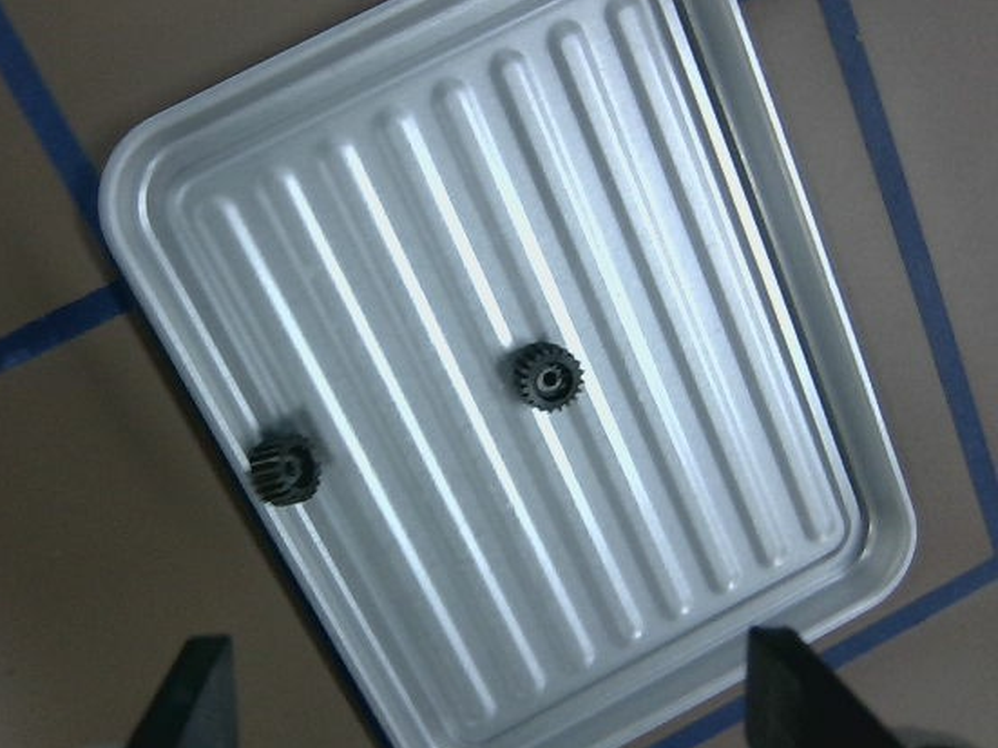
Q: Judging by the image, how wide do you think the small black gear at column 549, row 374 is (mm)?
A: roughly 22 millimeters
Q: How far off is the tray from whoever took this picture (mm)?
A: roughly 267 millimeters
